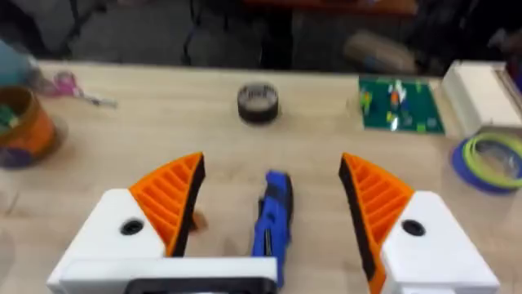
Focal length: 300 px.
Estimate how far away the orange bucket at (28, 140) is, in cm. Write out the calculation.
Real span ≈ 14.0 cm
Edge pixels: (27, 89), (27, 165)
Apparent span = 165 − 89 = 76 px
Distance from the camera = focal length × real span ÷ apparent span = 300 × 14.0 ÷ 76 = 55.3 cm
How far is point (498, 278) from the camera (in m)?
0.435
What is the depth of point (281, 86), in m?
0.694
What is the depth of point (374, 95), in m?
0.664
